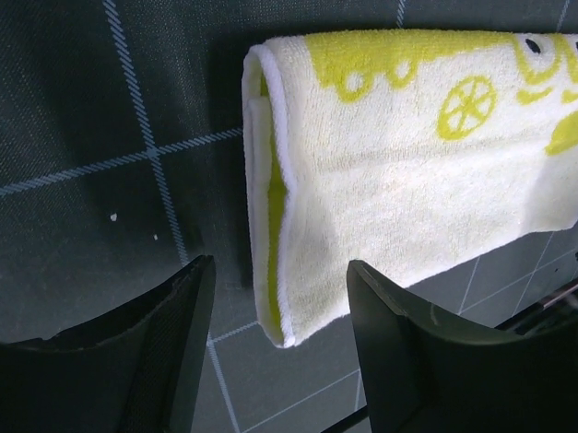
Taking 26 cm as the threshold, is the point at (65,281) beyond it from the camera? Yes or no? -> No.
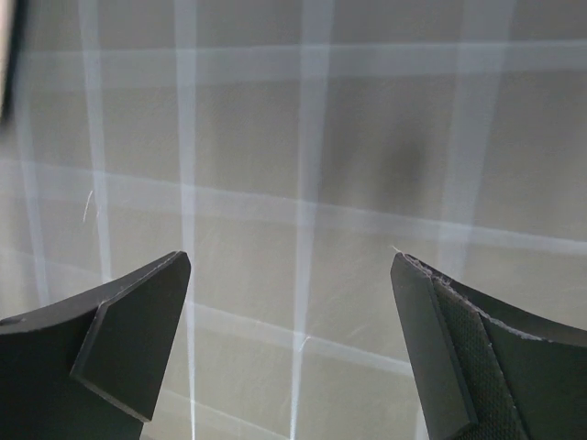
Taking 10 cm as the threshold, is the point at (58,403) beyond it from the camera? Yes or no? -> No.
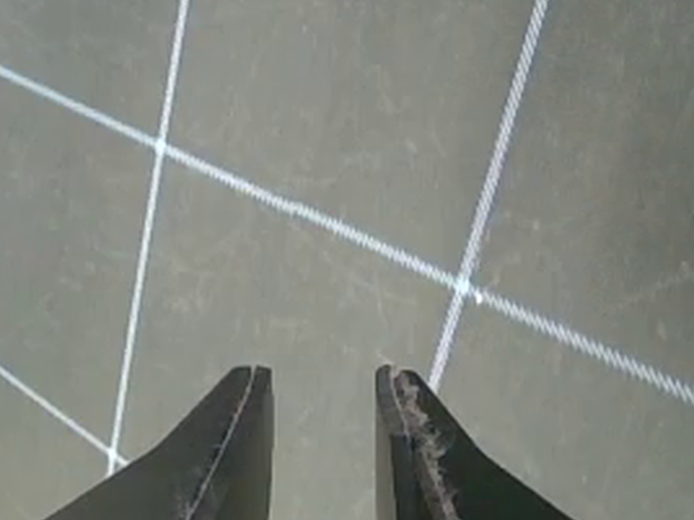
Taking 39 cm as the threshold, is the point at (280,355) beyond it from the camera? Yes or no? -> No.
